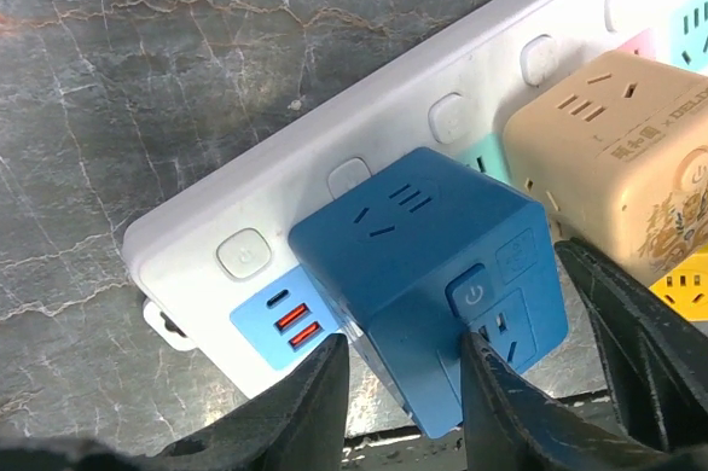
1. Is the yellow plug located at 628,143's center x pixel coordinate less than the blue cube plug located at 423,251's?
no
2. Which edge should a side-to-side scan start from, left or right, if the blue cube plug located at 423,251 is meant to come ahead of the yellow plug located at 628,143?
left
3. If the robot must leave behind whichever item appears nearer the top of the photo, which of the blue cube plug located at 423,251 or the yellow plug located at 628,143 does it take?
the blue cube plug
